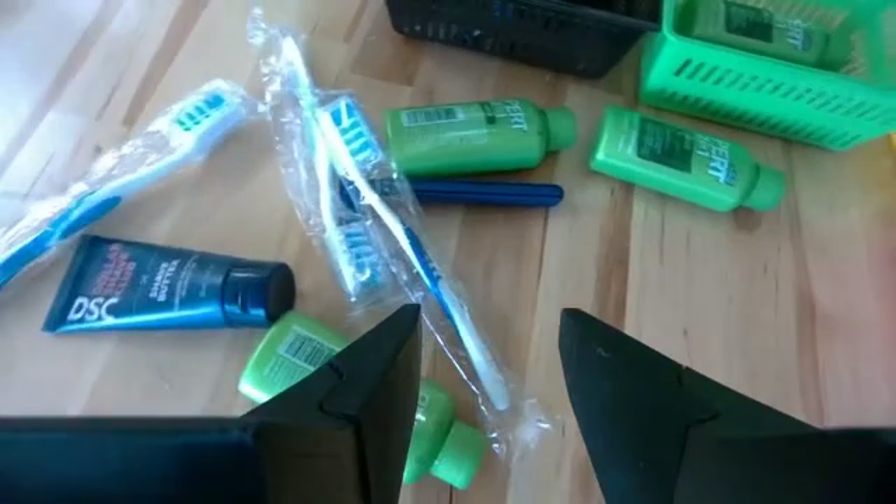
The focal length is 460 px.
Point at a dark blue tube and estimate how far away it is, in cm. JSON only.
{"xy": [168, 286], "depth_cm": 18.8}
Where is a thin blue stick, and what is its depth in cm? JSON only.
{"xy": [476, 195], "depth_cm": 22.6}
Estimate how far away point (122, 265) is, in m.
0.20
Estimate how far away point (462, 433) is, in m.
0.18
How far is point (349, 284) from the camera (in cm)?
19.8
